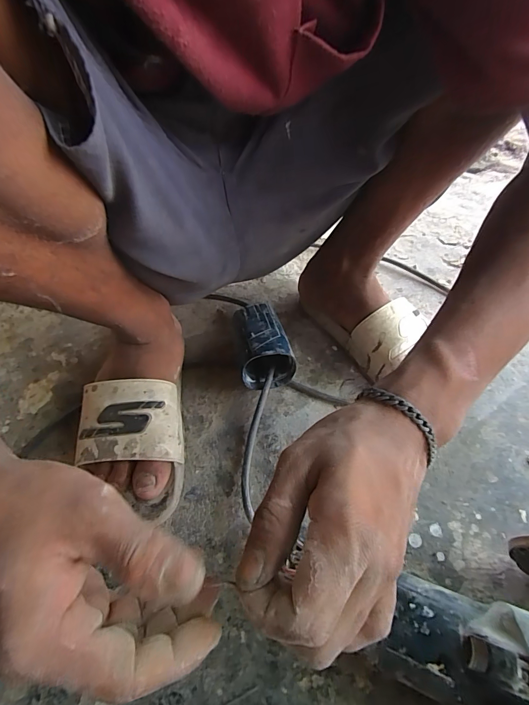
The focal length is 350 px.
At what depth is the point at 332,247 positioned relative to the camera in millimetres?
422

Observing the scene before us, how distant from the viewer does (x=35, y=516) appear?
0.148 m

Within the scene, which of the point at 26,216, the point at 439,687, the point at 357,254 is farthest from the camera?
the point at 357,254

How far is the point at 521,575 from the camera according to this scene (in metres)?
0.290

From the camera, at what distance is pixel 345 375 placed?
431 millimetres

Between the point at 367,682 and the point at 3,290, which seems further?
the point at 367,682

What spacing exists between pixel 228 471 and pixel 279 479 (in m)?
0.190

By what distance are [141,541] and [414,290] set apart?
50.3cm

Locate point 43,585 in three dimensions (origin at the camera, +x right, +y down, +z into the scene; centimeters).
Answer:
(-8.6, 9.1, 13.6)

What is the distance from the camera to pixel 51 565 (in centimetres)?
14.2

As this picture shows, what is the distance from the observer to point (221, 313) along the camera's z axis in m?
0.503

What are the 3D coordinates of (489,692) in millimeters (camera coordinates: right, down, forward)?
(132, 201, 206)

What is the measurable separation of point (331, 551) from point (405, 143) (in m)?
0.340

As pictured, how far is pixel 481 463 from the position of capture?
1.149ft

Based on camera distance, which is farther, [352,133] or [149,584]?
[352,133]

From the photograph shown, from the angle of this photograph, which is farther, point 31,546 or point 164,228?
point 164,228

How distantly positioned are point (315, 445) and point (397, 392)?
5.8 cm

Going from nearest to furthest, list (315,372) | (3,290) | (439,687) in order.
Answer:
(3,290) < (439,687) < (315,372)

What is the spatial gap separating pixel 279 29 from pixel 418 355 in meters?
0.186

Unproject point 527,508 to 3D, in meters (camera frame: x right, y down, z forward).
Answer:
(0.244, 0.145, 0.324)

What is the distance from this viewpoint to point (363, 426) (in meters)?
0.185

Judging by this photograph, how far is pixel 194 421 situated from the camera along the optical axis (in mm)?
392

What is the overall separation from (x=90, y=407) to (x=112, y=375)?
0.042m
